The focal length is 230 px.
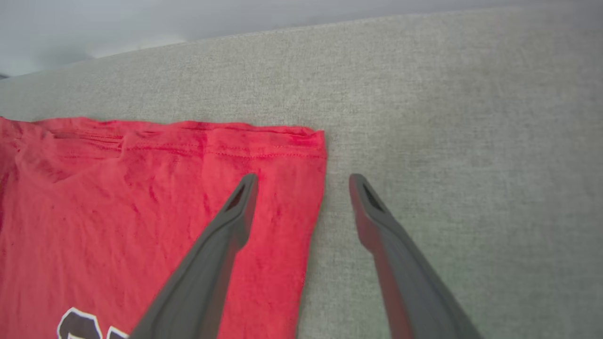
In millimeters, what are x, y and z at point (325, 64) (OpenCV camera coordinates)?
(20, -81, 183)

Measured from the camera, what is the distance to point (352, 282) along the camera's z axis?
0.137 metres

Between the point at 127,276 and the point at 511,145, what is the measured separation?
0.278 metres

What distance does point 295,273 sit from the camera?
0.145m

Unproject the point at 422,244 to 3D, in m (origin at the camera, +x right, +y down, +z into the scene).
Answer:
(0.072, 0.046, 0.134)

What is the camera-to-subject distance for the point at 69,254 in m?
0.186

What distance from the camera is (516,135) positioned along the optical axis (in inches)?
5.38

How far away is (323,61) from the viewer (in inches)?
7.24

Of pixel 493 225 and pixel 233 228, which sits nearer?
pixel 233 228

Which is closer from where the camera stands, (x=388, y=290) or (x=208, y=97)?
(x=388, y=290)

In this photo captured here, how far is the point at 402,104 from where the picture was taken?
15.8cm

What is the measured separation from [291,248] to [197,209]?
0.245 ft

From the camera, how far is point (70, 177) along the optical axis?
0.202 m

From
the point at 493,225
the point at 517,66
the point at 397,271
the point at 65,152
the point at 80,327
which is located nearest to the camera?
the point at 397,271

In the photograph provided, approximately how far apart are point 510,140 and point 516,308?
0.096 m

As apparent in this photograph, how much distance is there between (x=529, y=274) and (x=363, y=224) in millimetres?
112

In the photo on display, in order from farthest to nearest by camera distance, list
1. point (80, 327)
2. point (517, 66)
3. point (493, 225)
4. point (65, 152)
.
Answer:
point (65, 152) > point (80, 327) > point (517, 66) > point (493, 225)

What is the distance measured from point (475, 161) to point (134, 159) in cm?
25.0

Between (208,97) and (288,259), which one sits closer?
(288,259)

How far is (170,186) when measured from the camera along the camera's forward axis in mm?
176

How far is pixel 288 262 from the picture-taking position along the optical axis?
5.81 inches

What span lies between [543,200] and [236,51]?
249mm

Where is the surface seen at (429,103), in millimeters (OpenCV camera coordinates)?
(87, -43, 154)
